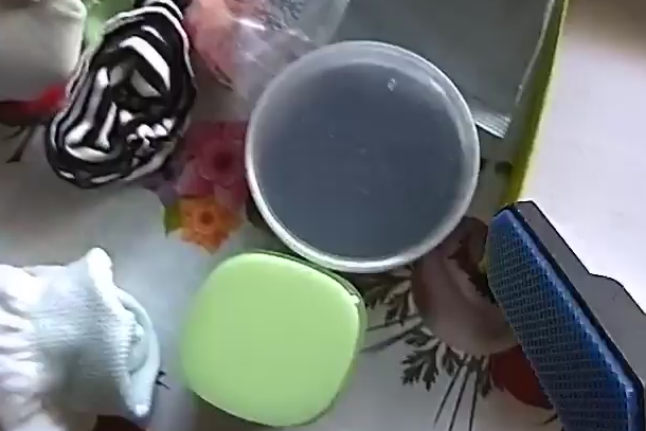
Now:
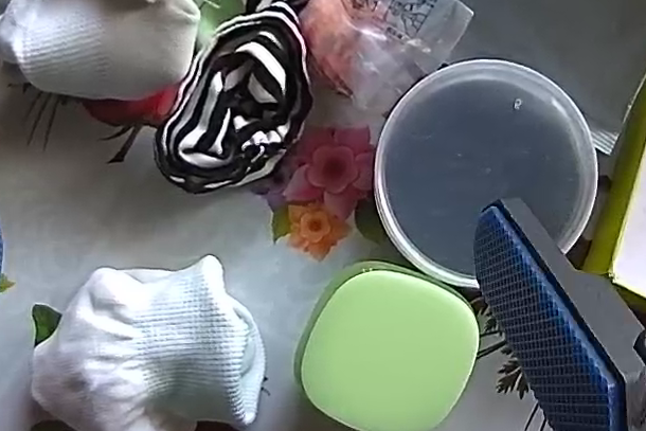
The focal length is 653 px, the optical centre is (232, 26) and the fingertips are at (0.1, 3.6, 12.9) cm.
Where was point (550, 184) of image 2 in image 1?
[432, 165]
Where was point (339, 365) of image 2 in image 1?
[220, 354]
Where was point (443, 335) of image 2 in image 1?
[324, 322]
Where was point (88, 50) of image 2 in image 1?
out of view
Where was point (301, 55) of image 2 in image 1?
[184, 49]
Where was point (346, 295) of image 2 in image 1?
[224, 284]
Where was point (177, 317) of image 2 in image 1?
[65, 308]
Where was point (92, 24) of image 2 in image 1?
out of view
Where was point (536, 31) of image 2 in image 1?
[419, 15]
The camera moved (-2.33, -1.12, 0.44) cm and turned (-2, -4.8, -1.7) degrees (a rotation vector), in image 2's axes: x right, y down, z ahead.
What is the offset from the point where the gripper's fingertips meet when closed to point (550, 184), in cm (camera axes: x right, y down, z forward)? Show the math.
Same point in image 1: (432, 165)
Lens distortion: too large to triangulate
Depth by eye ≈ 17.7 cm
Right of the camera ≈ 9.6 cm
Down from the camera ≈ 4.8 cm
Offset = (right, down, depth) - fingertips = (9.6, 4.8, 17.7) - (0.1, 3.6, 12.9) = (9.5, 1.2, 4.8) cm
Between the fingers? no
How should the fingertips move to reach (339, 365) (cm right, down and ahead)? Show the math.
Same point in image 1: (220, 354)
Lens distortion: too large to triangulate
Depth by eye ≈ 16.5 cm
Right of the camera ≈ 3.0 cm
Down from the camera ≈ 9.6 cm
Offset = (right, down, depth) - fingertips = (3.0, 9.6, 16.5) - (0.1, 3.6, 12.9) = (2.9, 6.0, 3.6) cm
Between the fingers? no
